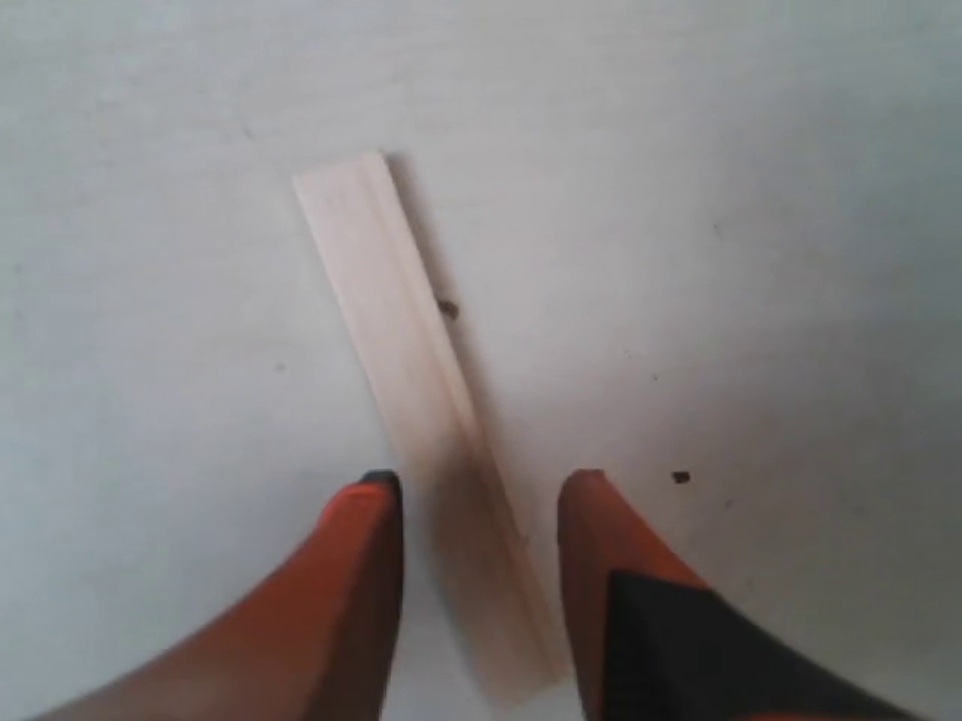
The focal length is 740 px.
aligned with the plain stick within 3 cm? Yep
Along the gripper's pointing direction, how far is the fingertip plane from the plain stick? That'd be 3.3 cm.
